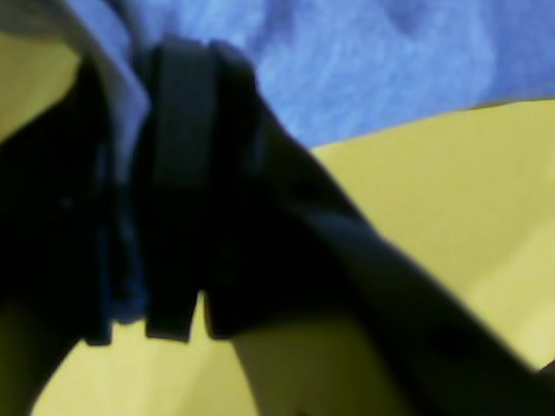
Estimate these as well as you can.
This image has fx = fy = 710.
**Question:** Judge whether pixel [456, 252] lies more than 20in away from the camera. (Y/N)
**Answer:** N.

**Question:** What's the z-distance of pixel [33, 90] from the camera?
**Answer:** 6.6in.

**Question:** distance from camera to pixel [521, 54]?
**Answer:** 11.4in.

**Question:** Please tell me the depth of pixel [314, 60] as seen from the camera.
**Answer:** 7.5in.

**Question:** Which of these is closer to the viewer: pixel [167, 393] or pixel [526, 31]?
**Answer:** Pixel [167, 393].

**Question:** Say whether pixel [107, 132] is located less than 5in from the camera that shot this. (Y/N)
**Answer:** Y.

